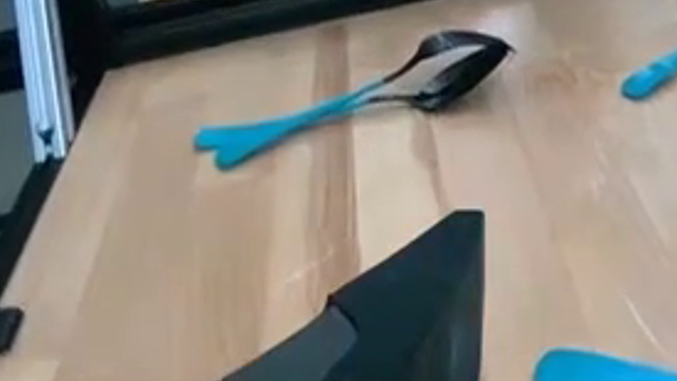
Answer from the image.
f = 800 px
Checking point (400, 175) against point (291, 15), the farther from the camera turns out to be point (291, 15).
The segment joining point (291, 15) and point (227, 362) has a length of 316mm.
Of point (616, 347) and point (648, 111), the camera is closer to point (616, 347).
